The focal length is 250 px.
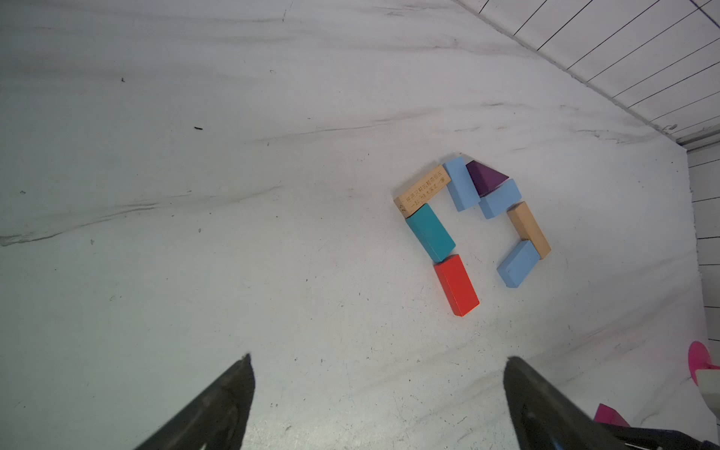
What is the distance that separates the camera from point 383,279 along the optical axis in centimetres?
27.6

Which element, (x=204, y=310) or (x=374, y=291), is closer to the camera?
(x=204, y=310)

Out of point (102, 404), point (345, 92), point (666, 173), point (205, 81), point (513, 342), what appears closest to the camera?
point (102, 404)

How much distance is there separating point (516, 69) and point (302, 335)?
1.596ft

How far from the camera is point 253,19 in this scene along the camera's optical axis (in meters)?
0.273

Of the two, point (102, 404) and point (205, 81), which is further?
point (205, 81)

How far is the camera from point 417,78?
0.338m

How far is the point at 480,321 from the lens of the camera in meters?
0.310

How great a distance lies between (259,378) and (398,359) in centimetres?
13.6

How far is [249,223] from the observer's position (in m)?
0.239

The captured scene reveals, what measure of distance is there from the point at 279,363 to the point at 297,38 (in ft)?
1.059

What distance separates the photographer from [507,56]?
1.344 ft

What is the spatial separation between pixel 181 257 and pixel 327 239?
0.127m

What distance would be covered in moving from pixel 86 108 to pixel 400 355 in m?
0.353

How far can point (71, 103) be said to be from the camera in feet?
0.680

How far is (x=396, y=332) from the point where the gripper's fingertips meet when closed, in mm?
188

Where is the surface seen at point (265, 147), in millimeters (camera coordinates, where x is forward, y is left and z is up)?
(255, 103, 73)

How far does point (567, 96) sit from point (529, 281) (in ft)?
1.078

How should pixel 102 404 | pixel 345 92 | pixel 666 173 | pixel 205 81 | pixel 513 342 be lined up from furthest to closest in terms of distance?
pixel 666 173 > pixel 513 342 > pixel 345 92 > pixel 205 81 > pixel 102 404

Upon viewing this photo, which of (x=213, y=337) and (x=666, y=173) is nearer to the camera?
(x=213, y=337)

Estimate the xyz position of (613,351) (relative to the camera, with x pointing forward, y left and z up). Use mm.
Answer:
(386, -377, -183)

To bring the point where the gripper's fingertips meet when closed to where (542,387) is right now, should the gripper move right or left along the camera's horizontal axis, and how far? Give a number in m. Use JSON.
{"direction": "right", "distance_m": 0.053}

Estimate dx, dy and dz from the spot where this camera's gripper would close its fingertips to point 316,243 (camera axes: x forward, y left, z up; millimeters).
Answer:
(162, 51, 32)

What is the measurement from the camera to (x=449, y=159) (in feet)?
1.096

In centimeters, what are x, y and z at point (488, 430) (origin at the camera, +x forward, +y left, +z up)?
(29.2, -14.0, -22.3)

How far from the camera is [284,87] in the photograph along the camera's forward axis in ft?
0.894

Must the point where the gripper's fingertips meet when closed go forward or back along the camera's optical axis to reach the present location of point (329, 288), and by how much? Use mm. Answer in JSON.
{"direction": "forward", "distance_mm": 159}
